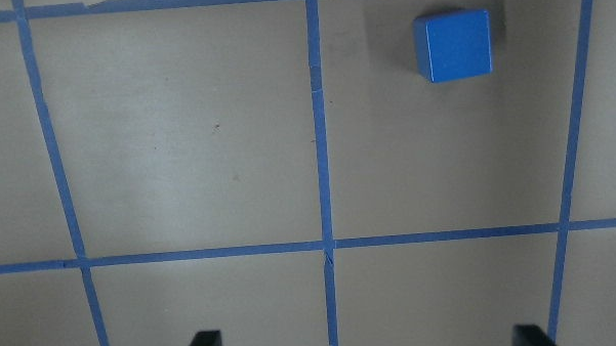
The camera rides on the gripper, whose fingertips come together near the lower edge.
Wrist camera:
Question: Robot, how far forward along the gripper's axis is the blue block from your fingertips (centimeters)?
Answer: Approx. 22.2 centimetres.

Question: Left of the end effector or right of it, where's the blue block?
Answer: Right.

Question: wrist view, how much up or down to line the jaws with the blue block (centimeters)?
Answer: Up 13.3 centimetres.

